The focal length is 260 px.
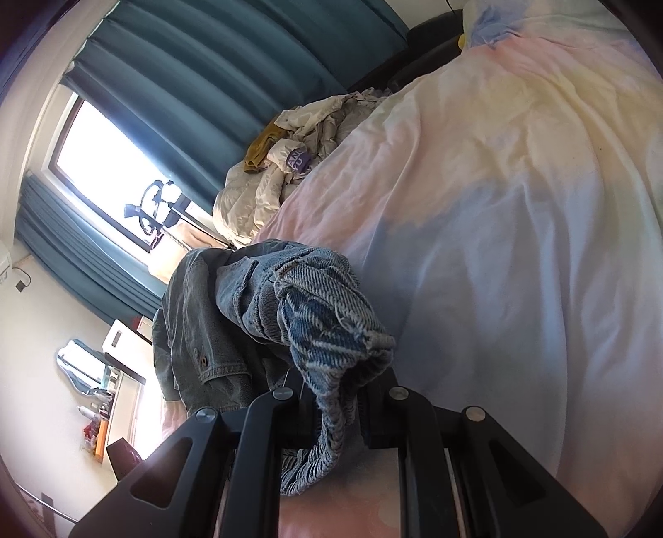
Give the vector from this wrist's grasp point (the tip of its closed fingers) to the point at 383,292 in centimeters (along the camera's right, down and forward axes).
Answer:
(4.1, -2.3, 9.7)

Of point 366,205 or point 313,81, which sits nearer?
point 366,205

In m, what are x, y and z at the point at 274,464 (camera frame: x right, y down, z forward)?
(-0.016, 0.049, 0.052)

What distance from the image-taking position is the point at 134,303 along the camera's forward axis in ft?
4.735

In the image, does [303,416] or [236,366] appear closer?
[303,416]

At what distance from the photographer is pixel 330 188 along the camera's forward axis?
40.2 centimetres

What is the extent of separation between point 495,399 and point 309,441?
120mm

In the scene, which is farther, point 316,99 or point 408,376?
point 316,99

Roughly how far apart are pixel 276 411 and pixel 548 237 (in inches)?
8.33

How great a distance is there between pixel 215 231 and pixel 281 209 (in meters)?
0.894

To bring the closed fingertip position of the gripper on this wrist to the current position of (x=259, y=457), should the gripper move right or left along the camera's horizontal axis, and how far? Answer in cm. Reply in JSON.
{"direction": "left", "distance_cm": 2.1}

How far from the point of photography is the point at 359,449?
15.8cm

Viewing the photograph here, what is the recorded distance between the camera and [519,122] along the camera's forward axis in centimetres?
20.5

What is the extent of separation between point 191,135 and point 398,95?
120.5 centimetres

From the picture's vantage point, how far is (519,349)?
12.6 centimetres

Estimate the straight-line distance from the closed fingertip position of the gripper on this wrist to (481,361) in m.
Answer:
0.096

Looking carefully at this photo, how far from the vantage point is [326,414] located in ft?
0.256

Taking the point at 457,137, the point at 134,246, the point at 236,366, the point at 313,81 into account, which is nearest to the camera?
the point at 236,366

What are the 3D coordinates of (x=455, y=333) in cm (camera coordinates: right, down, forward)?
(8.5, 4.0, 16.4)

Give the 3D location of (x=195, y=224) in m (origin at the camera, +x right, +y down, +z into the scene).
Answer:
(-0.695, -0.263, 1.088)

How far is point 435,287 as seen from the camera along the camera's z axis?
197 mm

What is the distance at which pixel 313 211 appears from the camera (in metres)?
0.405

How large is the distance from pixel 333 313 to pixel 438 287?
0.139m

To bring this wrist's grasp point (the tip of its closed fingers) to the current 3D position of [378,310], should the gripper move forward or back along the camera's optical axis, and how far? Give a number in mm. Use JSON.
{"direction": "forward", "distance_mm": 91}

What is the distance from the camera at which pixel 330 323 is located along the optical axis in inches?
3.26

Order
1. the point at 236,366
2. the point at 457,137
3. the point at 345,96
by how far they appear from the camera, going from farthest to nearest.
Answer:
the point at 345,96 > the point at 457,137 > the point at 236,366

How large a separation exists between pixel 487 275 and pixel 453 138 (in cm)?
21.1
